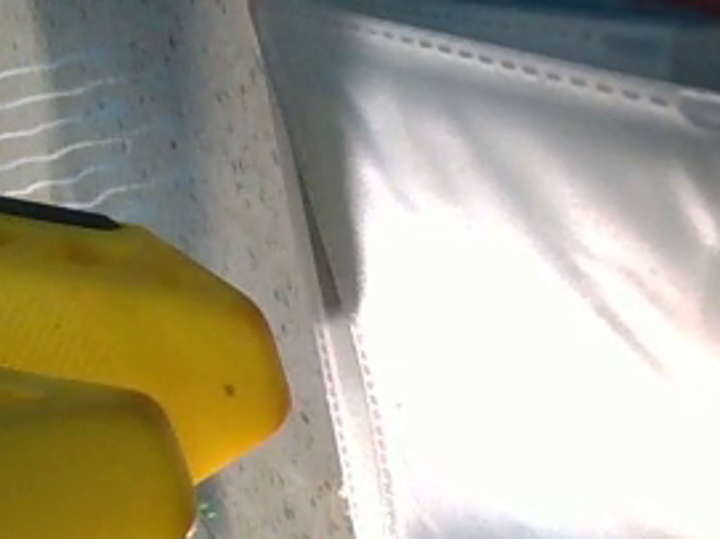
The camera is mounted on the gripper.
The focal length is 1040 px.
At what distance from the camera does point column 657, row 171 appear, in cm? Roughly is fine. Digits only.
7

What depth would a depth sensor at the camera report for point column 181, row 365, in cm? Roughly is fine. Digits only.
13

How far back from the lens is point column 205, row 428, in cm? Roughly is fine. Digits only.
13

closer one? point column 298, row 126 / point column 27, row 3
point column 298, row 126

